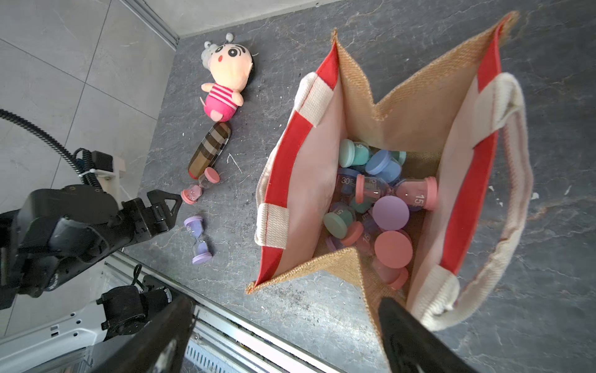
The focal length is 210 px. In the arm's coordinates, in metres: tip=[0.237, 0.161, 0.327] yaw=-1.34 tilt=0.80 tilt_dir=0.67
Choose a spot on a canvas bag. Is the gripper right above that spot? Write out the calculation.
Canvas bag: at (445, 112)
Going straight down, the gripper lands at: (359, 259)
Gap right in the image ≈ 0.114 m
Gap up in the image ≈ 0.154 m
Image right, in the arm's axes = (cos(yaw), sin(yaw)) = (cos(-1.34), sin(-1.34)) = (0.229, -0.973)
Image up, in the arm's axes = (-sin(yaw), cos(yaw)) = (0.973, 0.229)
Move = gap right × image right + gap up × image up = 0.114 × (0.229, -0.973) + 0.154 × (0.973, 0.229) = (0.176, -0.076) m
New position = tip + move = (0.237, 0.161) + (0.176, -0.076) = (0.413, 0.085) m
Distance to move = √(0.176² + (-0.076)²) = 0.192 m
Lined up (within 0.02 m)? 0.192 ≥ 0.02, so no
